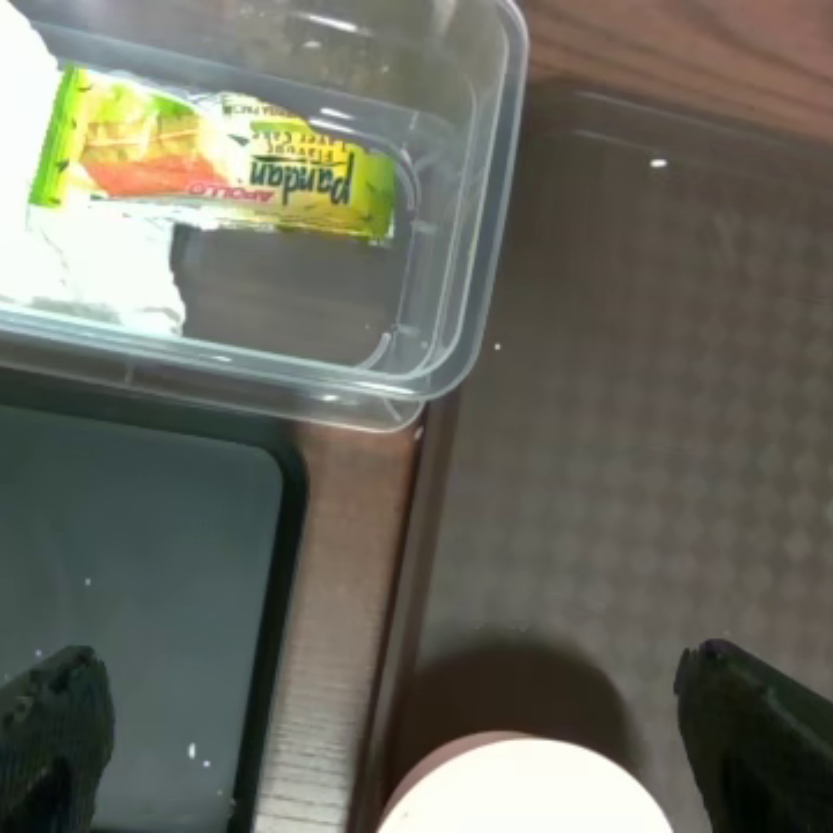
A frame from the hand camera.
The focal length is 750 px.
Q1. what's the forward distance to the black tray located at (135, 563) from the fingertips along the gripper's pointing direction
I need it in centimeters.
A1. 17.3 centimeters

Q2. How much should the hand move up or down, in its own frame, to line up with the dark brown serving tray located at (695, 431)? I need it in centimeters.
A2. down: 8.0 centimeters

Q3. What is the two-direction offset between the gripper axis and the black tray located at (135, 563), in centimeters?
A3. left: 10.2 centimeters, down: 11.2 centimeters

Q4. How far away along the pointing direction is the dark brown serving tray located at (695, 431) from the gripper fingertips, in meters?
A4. 0.227 meters

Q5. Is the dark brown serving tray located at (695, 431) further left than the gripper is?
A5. nope

